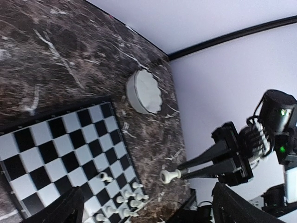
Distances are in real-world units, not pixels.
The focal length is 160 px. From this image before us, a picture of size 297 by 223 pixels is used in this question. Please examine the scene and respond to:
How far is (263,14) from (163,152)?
76.0 cm

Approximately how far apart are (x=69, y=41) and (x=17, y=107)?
190 mm

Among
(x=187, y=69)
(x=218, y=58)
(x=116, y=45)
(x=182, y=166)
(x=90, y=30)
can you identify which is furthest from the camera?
(x=187, y=69)

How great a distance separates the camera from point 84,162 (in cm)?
27.0

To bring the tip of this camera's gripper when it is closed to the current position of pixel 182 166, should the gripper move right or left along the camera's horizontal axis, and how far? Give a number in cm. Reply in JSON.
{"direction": "right", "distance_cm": 5.3}

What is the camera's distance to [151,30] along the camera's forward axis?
61.3 centimetres

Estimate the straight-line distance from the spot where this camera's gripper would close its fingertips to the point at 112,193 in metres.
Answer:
0.251

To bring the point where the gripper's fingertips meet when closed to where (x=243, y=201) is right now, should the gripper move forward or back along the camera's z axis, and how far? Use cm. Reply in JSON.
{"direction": "back", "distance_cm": 2.9}

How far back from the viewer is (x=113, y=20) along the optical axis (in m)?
0.462

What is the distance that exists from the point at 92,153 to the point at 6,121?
168 millimetres

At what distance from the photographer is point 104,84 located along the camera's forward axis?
1.249 feet

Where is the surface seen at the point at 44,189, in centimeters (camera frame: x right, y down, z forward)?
(-15.5, 12.0, 19.4)

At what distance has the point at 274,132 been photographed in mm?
203

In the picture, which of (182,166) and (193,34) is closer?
(182,166)

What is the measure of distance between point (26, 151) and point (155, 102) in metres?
0.387

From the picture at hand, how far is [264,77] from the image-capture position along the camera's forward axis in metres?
0.584

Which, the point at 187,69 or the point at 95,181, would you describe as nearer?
the point at 95,181

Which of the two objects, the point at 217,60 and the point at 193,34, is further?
the point at 217,60

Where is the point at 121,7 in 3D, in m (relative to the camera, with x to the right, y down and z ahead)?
(-0.079, -0.354, 0.459)

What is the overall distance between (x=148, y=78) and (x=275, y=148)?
0.395 metres

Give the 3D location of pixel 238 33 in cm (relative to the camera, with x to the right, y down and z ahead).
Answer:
(47.1, -39.3, 63.8)

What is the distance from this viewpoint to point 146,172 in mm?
439

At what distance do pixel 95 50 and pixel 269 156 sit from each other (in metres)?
0.805

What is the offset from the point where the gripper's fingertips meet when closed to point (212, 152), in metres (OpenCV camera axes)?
(0.097, 0.004, 0.121)

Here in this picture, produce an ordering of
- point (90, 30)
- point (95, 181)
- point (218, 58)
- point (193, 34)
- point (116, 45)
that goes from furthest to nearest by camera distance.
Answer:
1. point (218, 58)
2. point (193, 34)
3. point (116, 45)
4. point (90, 30)
5. point (95, 181)

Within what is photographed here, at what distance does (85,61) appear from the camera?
0.340 metres

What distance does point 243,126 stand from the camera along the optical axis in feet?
2.081
